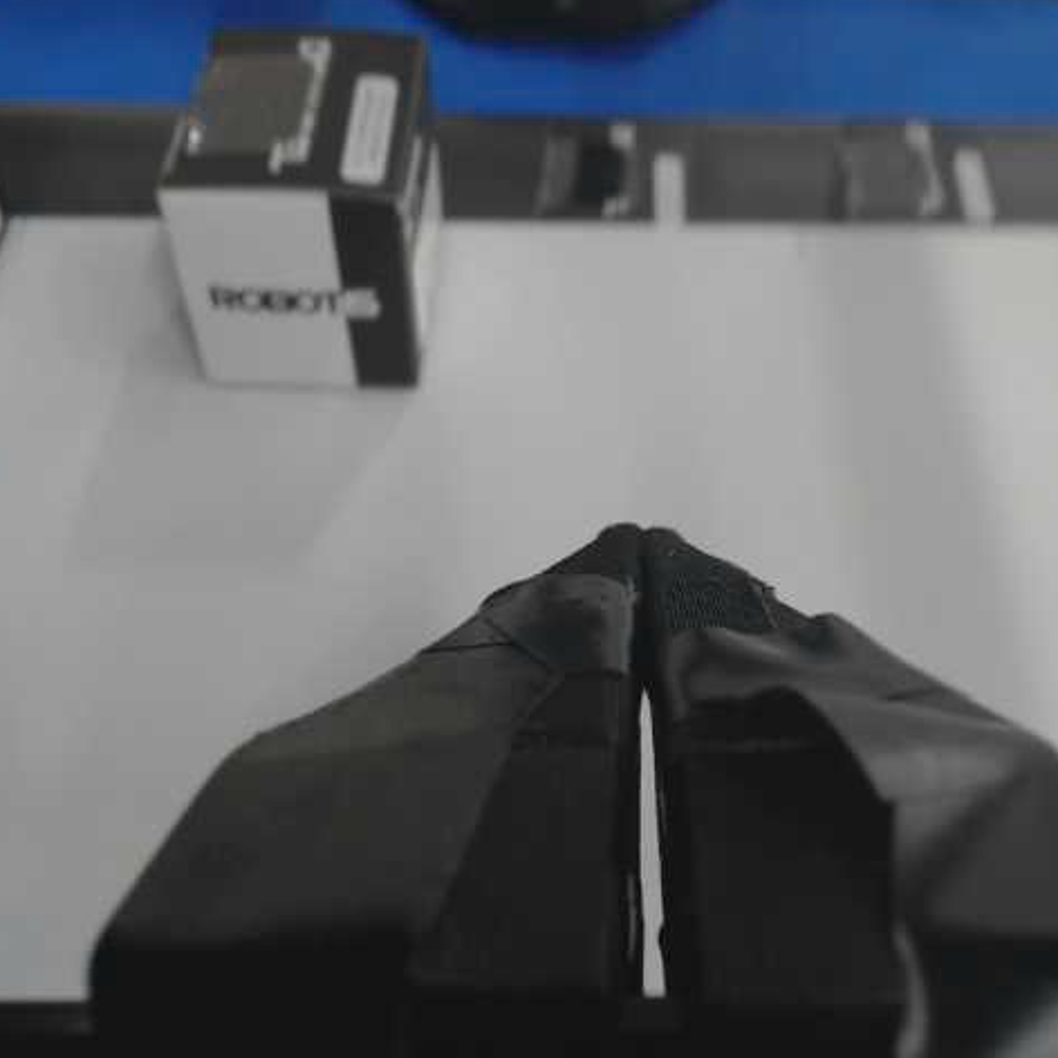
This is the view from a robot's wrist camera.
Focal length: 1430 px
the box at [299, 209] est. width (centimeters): 5.1
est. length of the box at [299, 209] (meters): 0.077
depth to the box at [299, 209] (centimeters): 27.9
